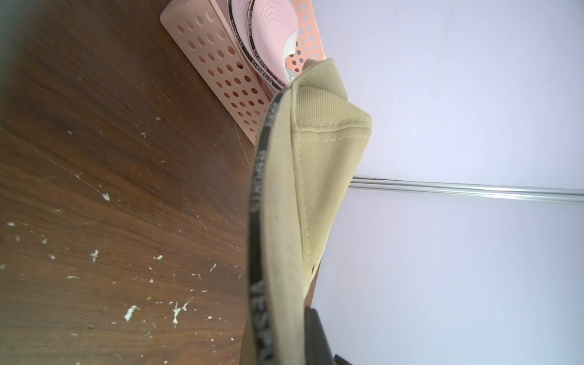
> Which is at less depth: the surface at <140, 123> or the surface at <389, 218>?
surface at <140, 123>
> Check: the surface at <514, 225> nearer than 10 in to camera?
No.
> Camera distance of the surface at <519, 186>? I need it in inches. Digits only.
24.2
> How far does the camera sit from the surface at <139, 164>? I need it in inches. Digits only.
8.2
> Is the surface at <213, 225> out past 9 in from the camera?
Yes.
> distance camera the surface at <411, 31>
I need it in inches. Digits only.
15.0
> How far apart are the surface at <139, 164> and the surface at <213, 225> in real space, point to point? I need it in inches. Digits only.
4.8
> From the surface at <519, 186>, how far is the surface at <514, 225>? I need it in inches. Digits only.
4.5
